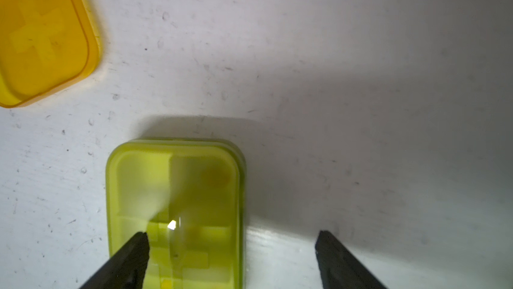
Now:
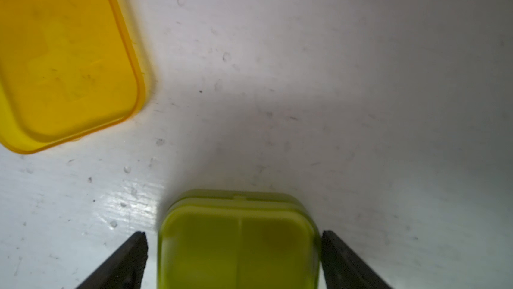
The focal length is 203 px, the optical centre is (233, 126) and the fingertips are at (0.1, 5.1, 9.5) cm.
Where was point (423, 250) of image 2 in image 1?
[364, 196]
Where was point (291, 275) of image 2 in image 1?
[222, 206]
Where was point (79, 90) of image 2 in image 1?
[49, 55]
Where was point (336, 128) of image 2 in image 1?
[269, 75]
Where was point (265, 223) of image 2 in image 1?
[193, 157]
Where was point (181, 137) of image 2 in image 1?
[132, 91]
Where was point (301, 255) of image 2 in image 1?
[230, 188]
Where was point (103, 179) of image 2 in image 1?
[73, 131]
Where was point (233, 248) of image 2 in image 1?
[168, 181]
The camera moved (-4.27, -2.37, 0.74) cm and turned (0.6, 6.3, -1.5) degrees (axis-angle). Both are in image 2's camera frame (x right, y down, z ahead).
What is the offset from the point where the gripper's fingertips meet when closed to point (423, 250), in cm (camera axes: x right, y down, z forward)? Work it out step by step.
Same point in image 1: (364, 196)
Lens distortion: small
Corrected for the turn = (364, 196) rotated by (-0.6, -6.3, 1.5) degrees = (333, 197)
Parallax in x = 333 − 423 = -90 px
Pixels from centre = 333 − 233 = 100 px
Depth = (focal length × move right − pixels from centre × move ahead) ÷ parallax = (203 × (-4.27) − 100 × 0.74) ÷ (-90) = (-866.81 − 74) ÷ (-90) = -940.81 ÷ (-90) = 10.5 cm
Right of the camera ≈ 9.8 cm
Down from the camera ≈ 6.0 cm
Offset = (right, down, depth) − fingertips = (9.8, 6.0, 10.5) − (0.1, 5.1, 9.5) = (9.7, 0.9, 1.0) cm
Between the fingers? no
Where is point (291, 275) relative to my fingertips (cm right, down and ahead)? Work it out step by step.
Same point in image 1: (222, 206)
Lens distortion: small
Corrected for the turn = (222, 206) rotated by (-0.6, -6.3, 1.5) degrees = (197, 209)
Parallax in x = 197 − 291 = -94 px
Pixels from centre = 197 − 233 = -36 px
Depth = (focal length × move right − pixels from centre × move ahead) ÷ parallax = (203 × (-4.27) − (-36) × 0.74) ÷ (-94) = (-866.81 − (-26.64)) ÷ (-94) = -840.17 ÷ (-94) = 8.9 cm
Right of the camera ≈ 2.6 cm
Down from the camera ≈ 6.1 cm
Offset = (right, down, depth) − fingertips = (2.6, 6.1, 8.9) − (0.1, 5.1, 9.5) = (2.5, 1.0, -0.6) cm
Between the fingers? maybe
